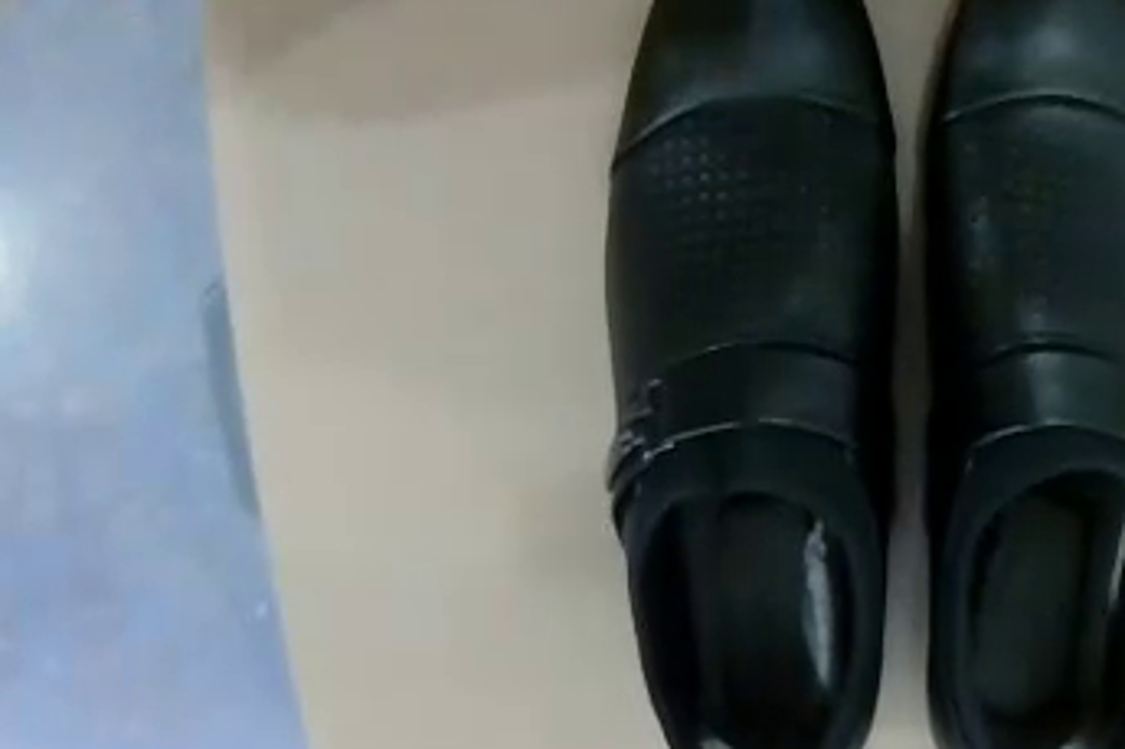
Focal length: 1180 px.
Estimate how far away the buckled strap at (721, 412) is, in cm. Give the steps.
Actual span ~ 6.8 cm
Edge pixels: (618, 434), (861, 383)
Span in the image = sqrt((861 - 618)**2 + (434 - 383)**2) = 248 px
Distance from the camera = focal length * actual span / span in the image = 1180 * 6.8 / 248 = 32.4 cm
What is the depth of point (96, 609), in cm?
141.5
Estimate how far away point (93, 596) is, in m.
1.410
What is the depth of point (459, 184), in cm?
37.4
